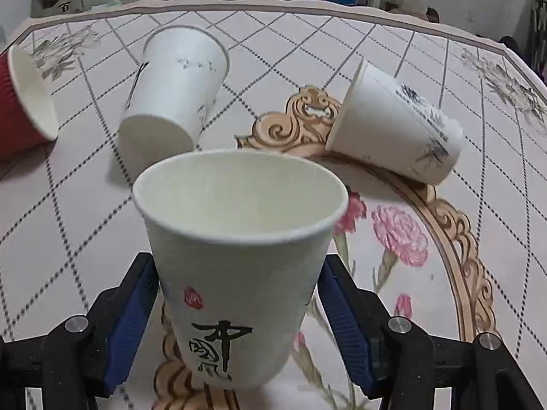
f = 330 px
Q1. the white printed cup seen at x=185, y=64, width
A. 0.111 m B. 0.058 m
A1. B.

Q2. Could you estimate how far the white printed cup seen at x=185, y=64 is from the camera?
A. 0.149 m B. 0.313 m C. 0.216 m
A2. C.

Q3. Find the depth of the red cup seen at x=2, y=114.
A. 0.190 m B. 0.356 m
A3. A.

